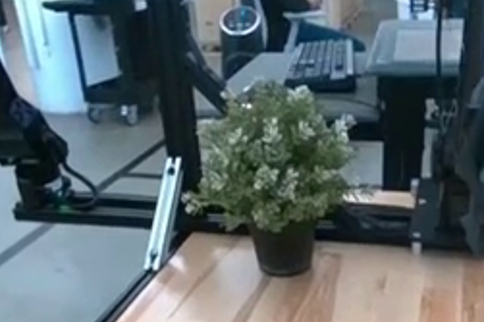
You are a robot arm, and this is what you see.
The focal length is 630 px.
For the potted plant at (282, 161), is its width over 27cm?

no

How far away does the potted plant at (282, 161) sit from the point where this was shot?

About 64.3cm from the camera.

